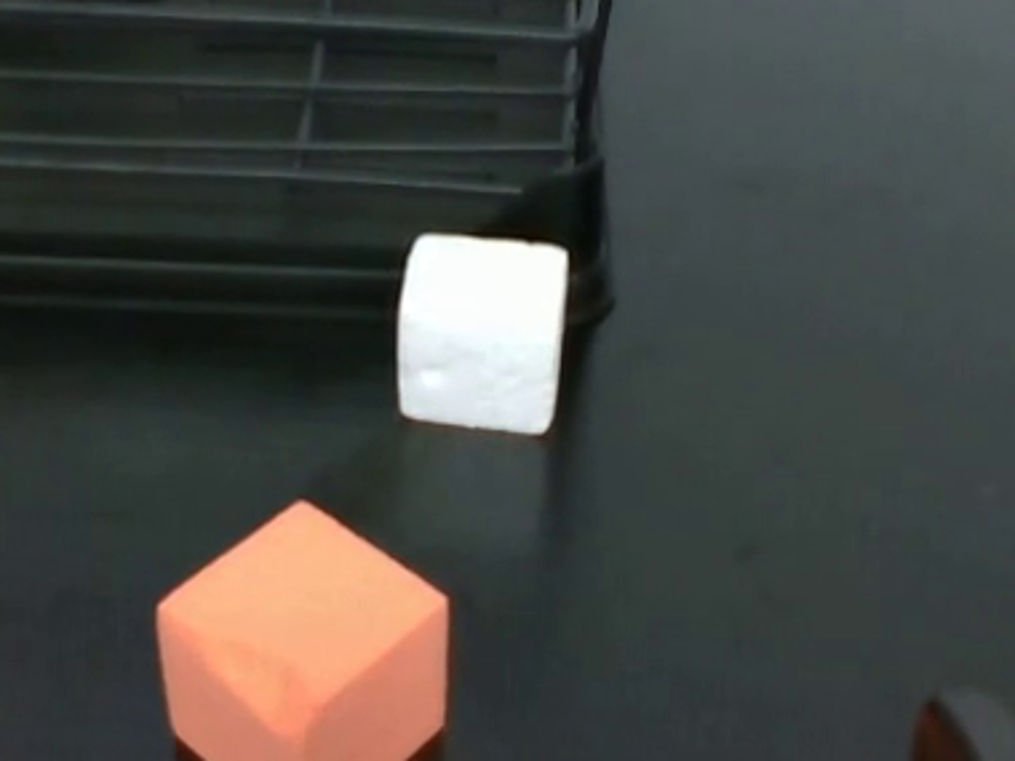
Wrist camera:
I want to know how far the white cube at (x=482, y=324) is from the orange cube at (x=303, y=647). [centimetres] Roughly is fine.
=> roughly 11cm
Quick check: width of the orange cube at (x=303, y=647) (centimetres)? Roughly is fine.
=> That'd be about 5cm.
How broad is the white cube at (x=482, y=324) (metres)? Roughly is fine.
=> I'd estimate 0.04m.
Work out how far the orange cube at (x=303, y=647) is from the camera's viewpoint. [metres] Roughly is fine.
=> I'd estimate 0.27m.
